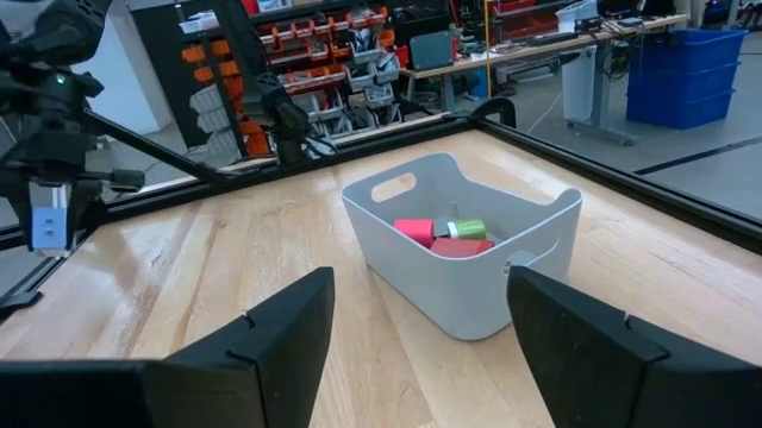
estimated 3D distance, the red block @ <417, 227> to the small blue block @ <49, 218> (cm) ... 40.0
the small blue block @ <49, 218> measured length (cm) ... 4.4
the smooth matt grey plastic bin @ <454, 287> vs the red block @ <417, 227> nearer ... smooth matt grey plastic bin
